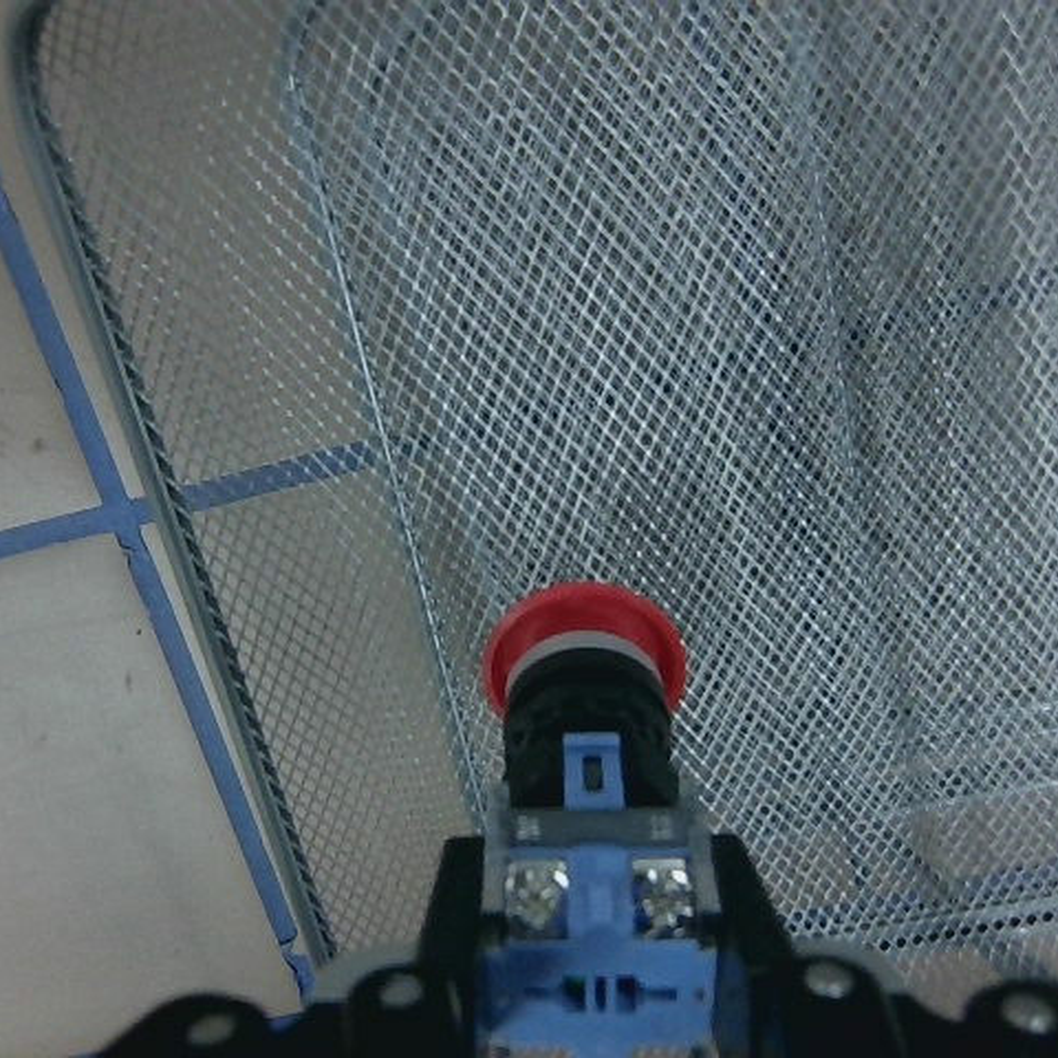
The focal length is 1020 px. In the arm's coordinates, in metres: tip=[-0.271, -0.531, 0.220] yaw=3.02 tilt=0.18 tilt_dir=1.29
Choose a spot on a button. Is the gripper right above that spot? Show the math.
Button: pixel (580, 664)
Going straight down, the gripper lands at: (563, 530)
Offset right in the image ~ 0.000 m
Offset up in the image ~ 0.026 m (measured parallel to the ground, though from here the point appears below the landing spot)
Image right, in the arm's axes = (cos(yaw), sin(yaw)) = (cos(3.02), sin(3.02)) = (-0.993, 0.121)
Image up, in the arm's axes = (-sin(yaw), cos(yaw)) = (-0.121, -0.993)
Move = offset right * image right + offset up * image up = 0.000 * (-0.993, 0.121) + 0.026 * (-0.121, -0.993) = (-0.003, -0.026) m
Goal = tip + move = (-0.271, -0.531) + (-0.003, -0.026) = (-0.274, -0.557) m
Length of the move = sqrt((-0.003)**2 + (-0.026)**2) = 0.026 m
Lined up (within 0.02 m)? 0.026 >= 0.02, so no
